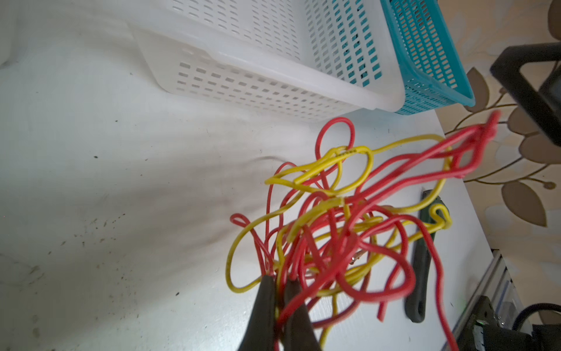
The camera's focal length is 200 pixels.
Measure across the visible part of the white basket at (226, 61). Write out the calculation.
True size ≈ 23.8 cm
Edge pixels: (145, 59), (396, 59)
Size in the image = 396 − 145 = 251 px
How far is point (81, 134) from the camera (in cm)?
14.5
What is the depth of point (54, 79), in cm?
14.5
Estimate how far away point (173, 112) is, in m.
0.183
